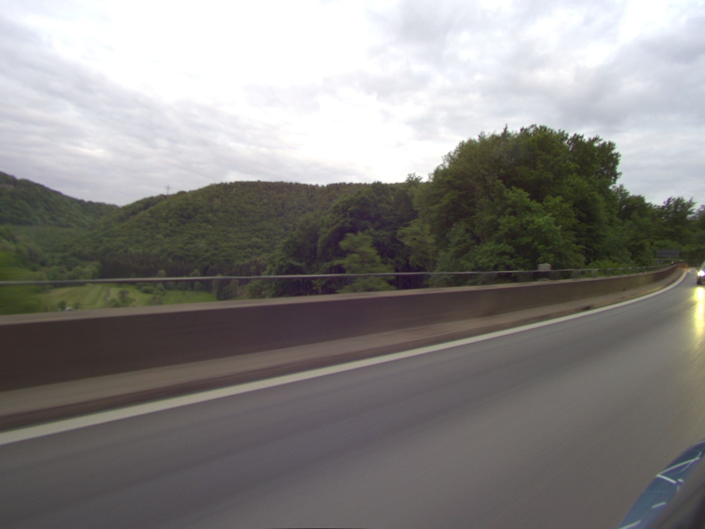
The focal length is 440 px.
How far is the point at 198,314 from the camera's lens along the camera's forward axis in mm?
5801

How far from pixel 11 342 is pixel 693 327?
1342cm

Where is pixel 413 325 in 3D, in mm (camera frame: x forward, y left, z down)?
(9262, -1244, 1225)

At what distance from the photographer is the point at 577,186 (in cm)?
6796

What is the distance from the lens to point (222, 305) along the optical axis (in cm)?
620

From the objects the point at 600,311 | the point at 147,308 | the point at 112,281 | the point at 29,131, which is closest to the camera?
the point at 29,131

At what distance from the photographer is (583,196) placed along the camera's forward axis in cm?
6724

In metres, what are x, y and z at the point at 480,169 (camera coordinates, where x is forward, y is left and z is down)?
(60.84, -17.14, -12.47)

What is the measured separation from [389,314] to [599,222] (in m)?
68.6

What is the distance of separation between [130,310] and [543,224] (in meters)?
53.7

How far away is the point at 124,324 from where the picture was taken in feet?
16.9

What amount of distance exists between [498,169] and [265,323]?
61569mm

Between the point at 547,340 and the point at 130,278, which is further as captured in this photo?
the point at 547,340

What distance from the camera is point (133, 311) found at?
534 cm

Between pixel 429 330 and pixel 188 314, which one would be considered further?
pixel 429 330

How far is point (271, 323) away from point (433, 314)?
14.2ft

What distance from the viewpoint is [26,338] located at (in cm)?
444

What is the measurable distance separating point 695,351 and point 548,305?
6.57 meters

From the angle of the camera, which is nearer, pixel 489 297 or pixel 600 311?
pixel 489 297

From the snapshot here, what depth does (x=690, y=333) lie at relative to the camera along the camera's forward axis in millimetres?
10259

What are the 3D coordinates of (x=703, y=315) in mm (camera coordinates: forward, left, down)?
(13497, -10105, 1428)

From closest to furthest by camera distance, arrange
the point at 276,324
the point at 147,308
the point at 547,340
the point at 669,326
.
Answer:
the point at 147,308
the point at 276,324
the point at 547,340
the point at 669,326

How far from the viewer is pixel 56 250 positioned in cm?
147
